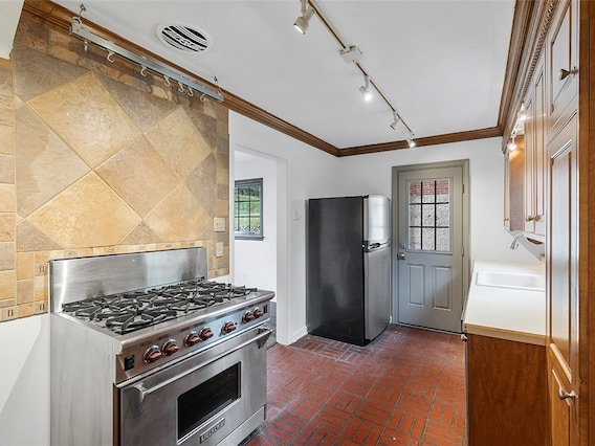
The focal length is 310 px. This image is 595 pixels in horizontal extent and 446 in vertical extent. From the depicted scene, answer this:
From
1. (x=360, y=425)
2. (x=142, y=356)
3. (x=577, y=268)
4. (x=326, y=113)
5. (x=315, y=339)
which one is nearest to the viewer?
(x=577, y=268)

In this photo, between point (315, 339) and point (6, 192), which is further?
point (315, 339)

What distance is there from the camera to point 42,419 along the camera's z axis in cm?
162

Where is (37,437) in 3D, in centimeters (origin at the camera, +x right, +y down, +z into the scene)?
(-129, 106, 161)

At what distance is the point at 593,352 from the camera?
0.83 m

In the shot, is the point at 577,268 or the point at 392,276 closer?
the point at 577,268

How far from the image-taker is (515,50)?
1.79 metres

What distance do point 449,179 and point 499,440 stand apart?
2.95m

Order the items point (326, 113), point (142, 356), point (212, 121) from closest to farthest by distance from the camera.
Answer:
point (142, 356)
point (212, 121)
point (326, 113)

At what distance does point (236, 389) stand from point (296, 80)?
2.13 m

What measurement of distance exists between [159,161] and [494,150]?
3.50m

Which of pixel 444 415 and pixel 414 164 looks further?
pixel 414 164

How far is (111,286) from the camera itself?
1873 mm

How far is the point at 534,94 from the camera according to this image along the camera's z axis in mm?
1624

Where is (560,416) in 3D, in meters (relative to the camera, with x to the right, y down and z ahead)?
(0.93, 0.68, 1.07)

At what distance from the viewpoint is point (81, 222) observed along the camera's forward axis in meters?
1.77

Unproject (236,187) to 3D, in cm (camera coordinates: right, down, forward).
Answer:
(-107, -62, 557)

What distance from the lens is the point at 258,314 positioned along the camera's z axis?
1.98 metres

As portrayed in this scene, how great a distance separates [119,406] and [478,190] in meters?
3.83

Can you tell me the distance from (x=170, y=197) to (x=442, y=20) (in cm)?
195

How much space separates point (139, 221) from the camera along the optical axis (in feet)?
6.69

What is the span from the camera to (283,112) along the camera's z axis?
3022mm

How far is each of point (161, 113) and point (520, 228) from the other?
2.76 meters
